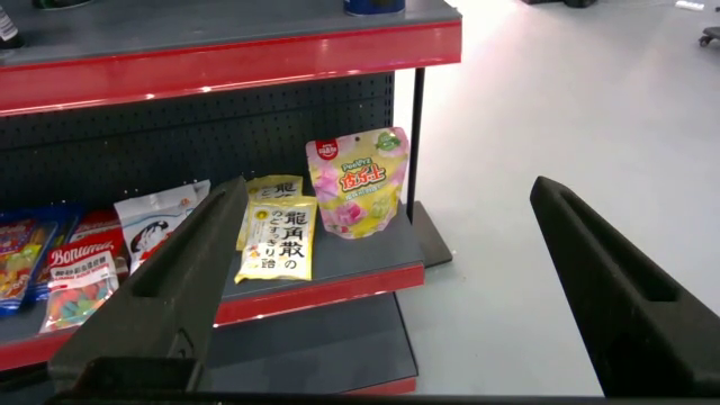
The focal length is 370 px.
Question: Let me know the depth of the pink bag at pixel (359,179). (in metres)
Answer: 0.631 metres.

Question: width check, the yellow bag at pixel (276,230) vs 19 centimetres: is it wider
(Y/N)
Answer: N.

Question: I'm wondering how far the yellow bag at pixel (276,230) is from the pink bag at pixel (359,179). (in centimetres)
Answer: 19.0 centimetres.

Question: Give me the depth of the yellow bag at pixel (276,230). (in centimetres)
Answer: 69.3 centimetres.

